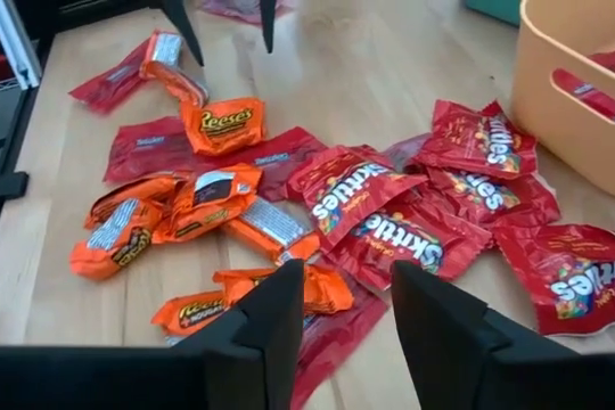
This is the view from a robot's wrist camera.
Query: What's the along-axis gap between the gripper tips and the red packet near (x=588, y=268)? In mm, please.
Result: Approximately 73 millimetres
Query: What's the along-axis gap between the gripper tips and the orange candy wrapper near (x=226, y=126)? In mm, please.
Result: Approximately 206 millimetres
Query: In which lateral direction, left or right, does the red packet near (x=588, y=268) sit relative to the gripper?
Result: Right
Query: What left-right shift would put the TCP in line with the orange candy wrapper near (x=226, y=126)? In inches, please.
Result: Left: 3.2 inches
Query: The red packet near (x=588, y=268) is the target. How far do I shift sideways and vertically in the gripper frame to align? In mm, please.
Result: Right: 132 millimetres and down: 41 millimetres
